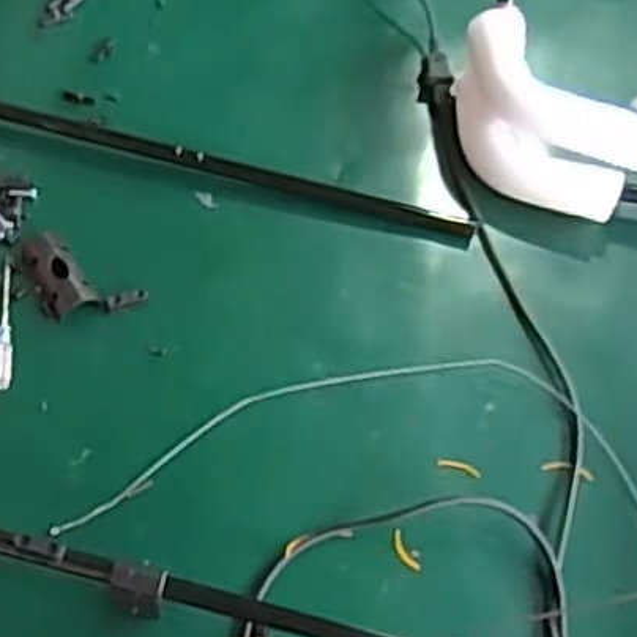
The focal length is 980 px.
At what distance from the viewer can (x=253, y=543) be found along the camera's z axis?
2.372ft

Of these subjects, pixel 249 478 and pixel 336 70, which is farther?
pixel 336 70

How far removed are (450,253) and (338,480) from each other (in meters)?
0.240

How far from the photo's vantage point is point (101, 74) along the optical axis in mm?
946

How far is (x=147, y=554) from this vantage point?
2.295ft

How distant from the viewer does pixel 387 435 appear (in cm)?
78.4

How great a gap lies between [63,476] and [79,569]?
0.333ft

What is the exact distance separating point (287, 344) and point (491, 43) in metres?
0.333

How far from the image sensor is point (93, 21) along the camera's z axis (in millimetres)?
978

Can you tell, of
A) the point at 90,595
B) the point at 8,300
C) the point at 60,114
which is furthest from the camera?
the point at 60,114

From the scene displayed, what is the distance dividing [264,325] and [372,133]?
23.8cm

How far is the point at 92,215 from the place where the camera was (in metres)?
0.847

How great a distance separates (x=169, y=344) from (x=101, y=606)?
0.714 feet

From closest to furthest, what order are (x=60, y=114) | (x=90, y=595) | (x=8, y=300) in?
(x=90, y=595) → (x=8, y=300) → (x=60, y=114)

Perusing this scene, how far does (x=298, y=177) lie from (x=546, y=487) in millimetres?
352

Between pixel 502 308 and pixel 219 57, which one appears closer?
pixel 502 308

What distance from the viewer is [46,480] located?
0.733m

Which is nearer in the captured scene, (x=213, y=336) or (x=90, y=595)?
(x=90, y=595)

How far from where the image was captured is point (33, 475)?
2.408 ft

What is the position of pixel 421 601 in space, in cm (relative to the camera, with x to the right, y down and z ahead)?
(7.3, 20.5, 72.3)

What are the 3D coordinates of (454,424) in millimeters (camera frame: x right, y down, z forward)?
(106, 84, 796)

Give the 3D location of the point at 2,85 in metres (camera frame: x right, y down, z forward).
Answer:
(-0.303, -0.223, 0.917)

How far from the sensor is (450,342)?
839mm
